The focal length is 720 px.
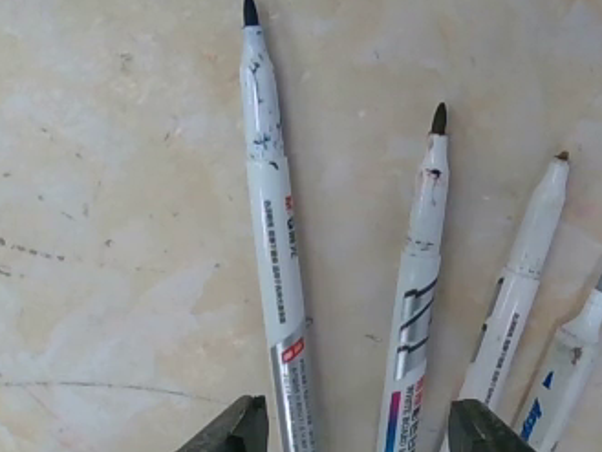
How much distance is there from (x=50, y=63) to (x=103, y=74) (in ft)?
0.040

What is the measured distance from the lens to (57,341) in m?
0.194

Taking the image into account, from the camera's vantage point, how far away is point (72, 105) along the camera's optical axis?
18.0cm

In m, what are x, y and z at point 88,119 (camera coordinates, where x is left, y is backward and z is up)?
(0.050, -0.181, 0.025)

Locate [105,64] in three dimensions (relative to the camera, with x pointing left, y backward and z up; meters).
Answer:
(0.045, -0.178, 0.037)

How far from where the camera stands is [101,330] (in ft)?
0.630

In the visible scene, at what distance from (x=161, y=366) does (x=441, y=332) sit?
75 millimetres

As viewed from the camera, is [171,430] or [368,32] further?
[171,430]

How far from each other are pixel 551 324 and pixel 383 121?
6.9 centimetres

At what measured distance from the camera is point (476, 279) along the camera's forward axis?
0.182 meters

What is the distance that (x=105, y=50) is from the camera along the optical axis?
177mm

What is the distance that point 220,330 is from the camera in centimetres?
19.0

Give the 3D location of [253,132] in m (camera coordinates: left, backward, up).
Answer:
(0.010, -0.170, 0.021)

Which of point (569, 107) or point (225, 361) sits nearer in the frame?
point (569, 107)

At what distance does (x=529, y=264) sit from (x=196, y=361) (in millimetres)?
90

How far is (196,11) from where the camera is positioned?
0.570 feet

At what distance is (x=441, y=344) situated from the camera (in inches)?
7.33

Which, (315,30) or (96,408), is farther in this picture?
(96,408)

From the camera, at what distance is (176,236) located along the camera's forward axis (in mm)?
185

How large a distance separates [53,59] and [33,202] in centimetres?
3.5
